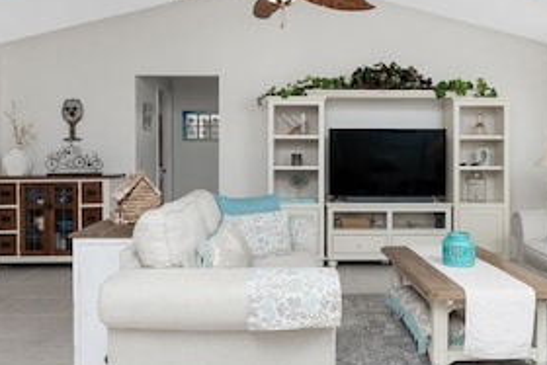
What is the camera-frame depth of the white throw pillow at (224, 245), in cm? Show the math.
Opposite edges: (197, 254), (251, 254)
Real span across the view ~ 27.7 cm
Apparent span = 251 - 197 = 54 px
Focal length ~ 570 px
Depth = focal length * real span / apparent span = 570 * 27.7 / 54 = 292.4 cm
